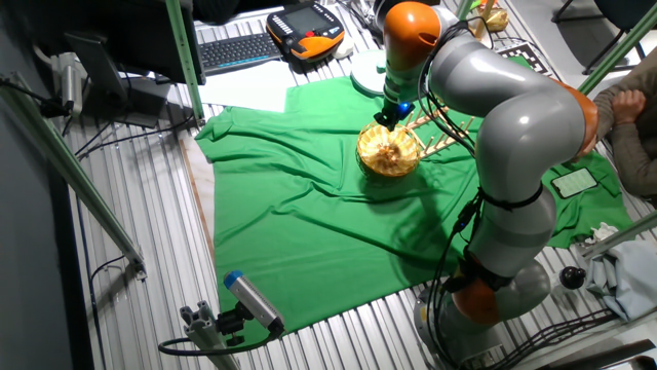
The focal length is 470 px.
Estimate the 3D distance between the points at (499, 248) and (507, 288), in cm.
9.1
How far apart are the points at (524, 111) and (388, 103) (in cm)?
53.0
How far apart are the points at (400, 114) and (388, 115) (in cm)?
3.9
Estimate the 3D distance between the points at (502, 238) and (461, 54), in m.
0.359
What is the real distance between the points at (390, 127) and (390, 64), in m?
0.285
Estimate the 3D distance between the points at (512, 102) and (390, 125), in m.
0.575
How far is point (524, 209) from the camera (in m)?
0.823
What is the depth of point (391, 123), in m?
1.343
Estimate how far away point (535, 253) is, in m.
0.890
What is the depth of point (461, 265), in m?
0.979
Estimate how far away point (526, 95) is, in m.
0.815
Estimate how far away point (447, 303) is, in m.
1.017
